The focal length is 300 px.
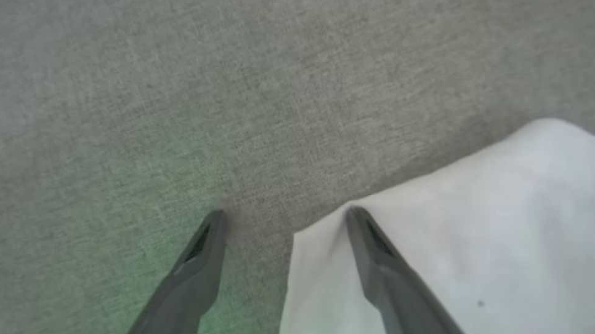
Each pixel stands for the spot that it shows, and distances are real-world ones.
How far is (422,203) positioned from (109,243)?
109mm

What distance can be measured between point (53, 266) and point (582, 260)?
182 mm

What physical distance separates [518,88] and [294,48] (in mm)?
80

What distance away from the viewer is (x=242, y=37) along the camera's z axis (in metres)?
0.105

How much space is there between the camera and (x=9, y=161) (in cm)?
10.1

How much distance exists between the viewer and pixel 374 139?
10.6 cm

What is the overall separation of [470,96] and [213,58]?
90 millimetres

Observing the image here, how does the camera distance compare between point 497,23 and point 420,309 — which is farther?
point 497,23

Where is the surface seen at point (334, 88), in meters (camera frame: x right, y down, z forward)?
(0.013, -0.027, 0.105)

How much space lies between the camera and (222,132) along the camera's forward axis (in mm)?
104

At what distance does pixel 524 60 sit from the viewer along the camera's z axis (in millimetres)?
107

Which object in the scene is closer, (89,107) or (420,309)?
(420,309)

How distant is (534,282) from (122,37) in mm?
161

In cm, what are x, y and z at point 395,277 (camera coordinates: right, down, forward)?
(2.3, 2.7, 7.2)

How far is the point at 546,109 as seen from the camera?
0.351 ft

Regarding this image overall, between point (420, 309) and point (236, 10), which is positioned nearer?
point (420, 309)

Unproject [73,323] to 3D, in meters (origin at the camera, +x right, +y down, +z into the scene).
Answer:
(-0.079, 0.055, 0.102)

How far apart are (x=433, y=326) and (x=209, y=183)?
3.04 inches

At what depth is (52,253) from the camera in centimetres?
10.2

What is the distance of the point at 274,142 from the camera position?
4.13 inches

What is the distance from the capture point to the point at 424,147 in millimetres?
106
